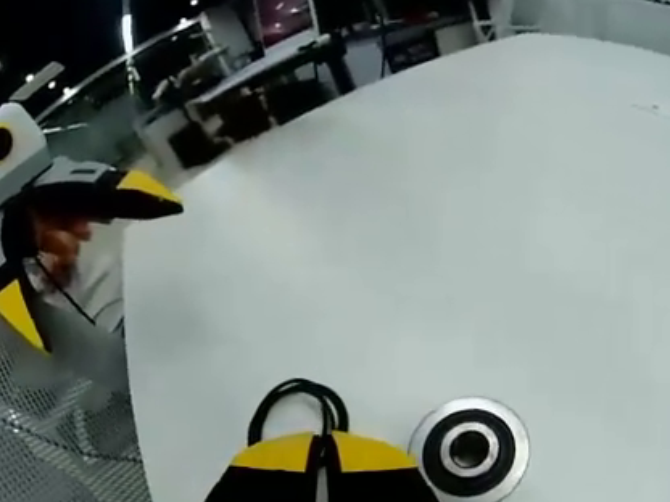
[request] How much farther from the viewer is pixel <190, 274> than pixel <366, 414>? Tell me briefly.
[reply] Close to 14 centimetres.
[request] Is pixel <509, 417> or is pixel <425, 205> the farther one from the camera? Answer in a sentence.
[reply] Pixel <425, 205> lies farther out.
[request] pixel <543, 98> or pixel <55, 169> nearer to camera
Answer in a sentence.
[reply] That would be pixel <55, 169>.
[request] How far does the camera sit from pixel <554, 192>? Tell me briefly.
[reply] Roughly 20 centimetres.
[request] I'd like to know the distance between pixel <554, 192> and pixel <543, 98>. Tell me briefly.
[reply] Somewhere around 22 centimetres.
